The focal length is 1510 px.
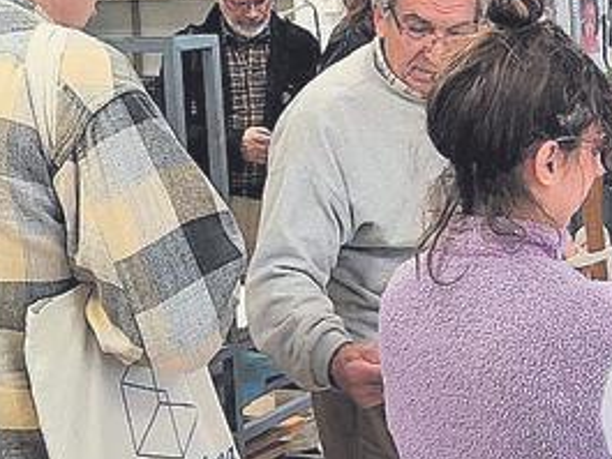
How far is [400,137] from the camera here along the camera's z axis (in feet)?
7.71

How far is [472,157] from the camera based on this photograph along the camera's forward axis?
5.03ft

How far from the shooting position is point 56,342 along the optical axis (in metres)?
1.75

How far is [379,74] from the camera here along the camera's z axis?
7.84ft

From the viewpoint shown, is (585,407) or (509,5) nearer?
(585,407)

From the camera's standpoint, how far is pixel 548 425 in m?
1.41

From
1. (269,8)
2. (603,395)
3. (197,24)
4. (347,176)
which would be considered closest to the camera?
(603,395)

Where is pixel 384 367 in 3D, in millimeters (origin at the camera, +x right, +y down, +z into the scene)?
(82, 143, 1584)

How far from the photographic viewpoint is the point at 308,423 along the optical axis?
413 cm

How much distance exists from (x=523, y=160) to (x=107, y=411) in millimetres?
598

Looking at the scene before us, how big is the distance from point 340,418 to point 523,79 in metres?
1.11

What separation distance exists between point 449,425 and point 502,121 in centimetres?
31

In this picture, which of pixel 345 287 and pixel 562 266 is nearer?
pixel 562 266

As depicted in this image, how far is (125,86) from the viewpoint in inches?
68.9

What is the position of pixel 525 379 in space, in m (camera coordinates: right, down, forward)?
(0.20, 0.14, 1.42)

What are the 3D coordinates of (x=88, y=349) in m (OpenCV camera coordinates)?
(-0.24, 0.13, 1.77)

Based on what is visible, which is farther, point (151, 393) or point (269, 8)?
point (269, 8)

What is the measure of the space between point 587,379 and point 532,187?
0.22 meters

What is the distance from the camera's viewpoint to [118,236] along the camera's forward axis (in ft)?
5.63

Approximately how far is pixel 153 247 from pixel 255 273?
23.7 inches

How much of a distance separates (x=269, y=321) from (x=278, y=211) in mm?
170

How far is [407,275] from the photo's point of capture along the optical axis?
1.58 meters

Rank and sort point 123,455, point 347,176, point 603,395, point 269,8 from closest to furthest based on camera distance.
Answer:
point 603,395
point 123,455
point 347,176
point 269,8
